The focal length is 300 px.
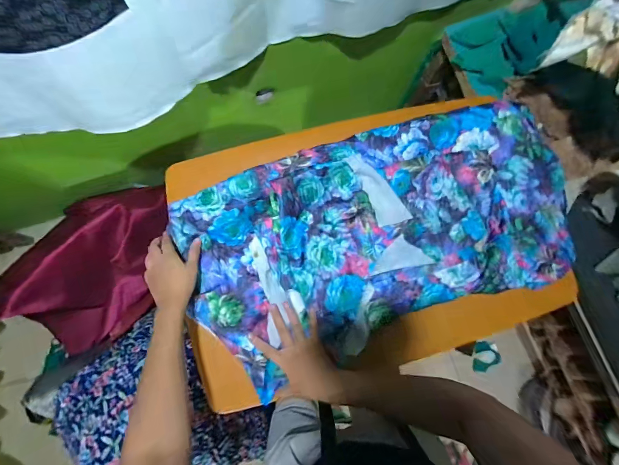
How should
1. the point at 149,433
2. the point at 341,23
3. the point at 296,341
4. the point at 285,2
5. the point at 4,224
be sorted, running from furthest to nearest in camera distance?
the point at 4,224 → the point at 341,23 → the point at 285,2 → the point at 296,341 → the point at 149,433

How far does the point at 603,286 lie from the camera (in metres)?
0.701

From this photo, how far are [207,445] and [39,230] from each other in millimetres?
1099

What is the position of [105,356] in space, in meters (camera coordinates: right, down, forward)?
(-0.465, 0.283, 0.694)

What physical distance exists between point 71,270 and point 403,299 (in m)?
1.056

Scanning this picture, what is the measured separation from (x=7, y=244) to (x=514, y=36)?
1754mm

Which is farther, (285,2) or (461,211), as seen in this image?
(285,2)

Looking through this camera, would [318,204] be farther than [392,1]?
No

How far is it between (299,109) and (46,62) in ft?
2.828

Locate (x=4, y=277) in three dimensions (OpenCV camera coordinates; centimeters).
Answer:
(-106.4, 15.8, 106.3)

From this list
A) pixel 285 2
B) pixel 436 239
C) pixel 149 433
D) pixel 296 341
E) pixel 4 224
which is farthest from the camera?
pixel 4 224

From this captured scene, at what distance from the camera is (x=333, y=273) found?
0.519m

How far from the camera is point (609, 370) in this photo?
2.304ft

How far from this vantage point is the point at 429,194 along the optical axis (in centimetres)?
58.3

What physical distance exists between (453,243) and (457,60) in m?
0.557

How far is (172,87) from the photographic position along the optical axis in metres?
0.691

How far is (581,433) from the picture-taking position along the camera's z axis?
1054 millimetres

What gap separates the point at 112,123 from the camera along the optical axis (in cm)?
66.6

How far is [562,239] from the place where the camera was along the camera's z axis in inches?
23.86

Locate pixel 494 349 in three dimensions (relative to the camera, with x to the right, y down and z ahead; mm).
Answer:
(761, 480, 1250)

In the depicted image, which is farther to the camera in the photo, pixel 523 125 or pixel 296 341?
pixel 523 125

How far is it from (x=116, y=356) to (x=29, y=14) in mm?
642

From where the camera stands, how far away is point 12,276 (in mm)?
1065
